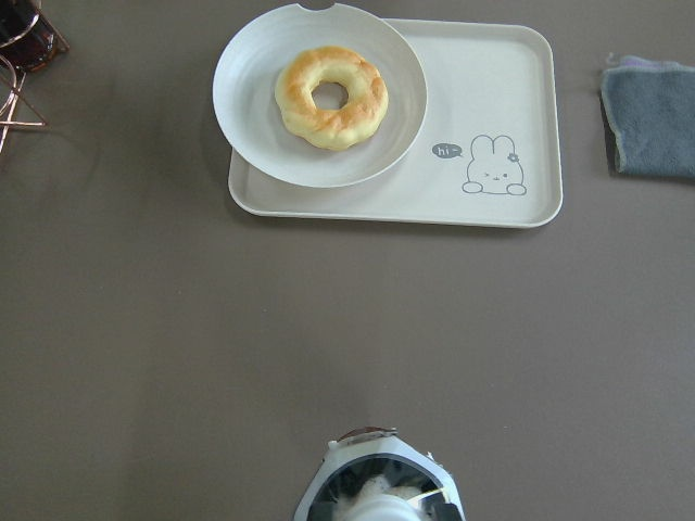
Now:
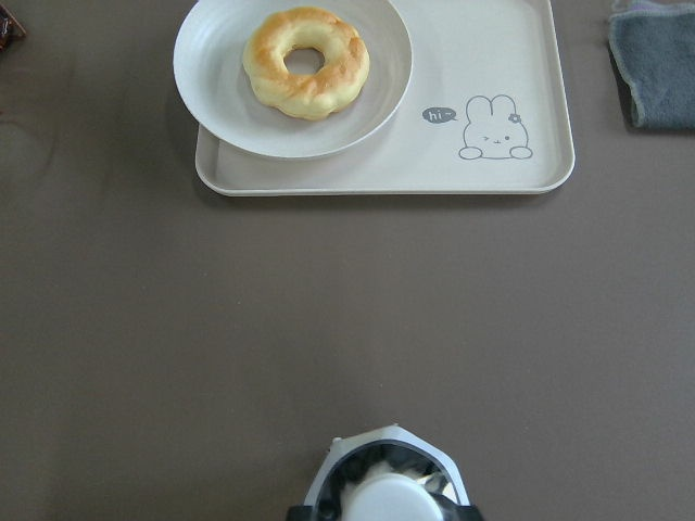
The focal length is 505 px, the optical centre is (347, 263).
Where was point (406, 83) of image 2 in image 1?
[420, 122]
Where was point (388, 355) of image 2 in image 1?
[393, 364]
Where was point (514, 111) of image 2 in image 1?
[513, 151]
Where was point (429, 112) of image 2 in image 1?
[438, 147]
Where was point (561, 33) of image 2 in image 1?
[559, 80]
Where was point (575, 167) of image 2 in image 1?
[562, 206]
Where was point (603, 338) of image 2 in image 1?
[576, 358]
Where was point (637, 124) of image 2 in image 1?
[619, 170]
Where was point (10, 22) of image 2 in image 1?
[55, 36]
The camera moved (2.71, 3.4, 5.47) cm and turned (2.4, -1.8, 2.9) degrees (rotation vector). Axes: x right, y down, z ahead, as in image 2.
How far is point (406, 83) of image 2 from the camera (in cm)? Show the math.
Same point in image 1: (420, 122)
Lens distortion: small
With the camera's turn undone = (420, 122) rotated by (-2.4, 1.8, -2.9) degrees = (429, 140)
Parallax in y = 140 - 83 = 57 px
Pixels from centre = 140 - 263 = -123 px
Depth = (focal length * move down - pixels from centre * move ahead) / parallax = (505 * 3.4 - (-123) * 5.47) / 57 = (1717 - (-672.81)) / 57 = 2389.81 / 57 = 41.9 cm
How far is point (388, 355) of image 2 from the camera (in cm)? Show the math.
Same point in image 1: (393, 364)
Lens distortion: small
With the camera's turn undone = (393, 364) rotated by (-2.4, 1.8, -2.9) degrees = (415, 384)
Parallax in y = 384 - 355 = 29 px
Pixels from centre = 384 - 263 = 121 px
Depth = (focal length * move down - pixels from centre * move ahead) / parallax = (505 * 3.4 - 121 * 5.47) / 29 = (1717 - 661.87) / 29 = 1055.13 / 29 = 36.4 cm
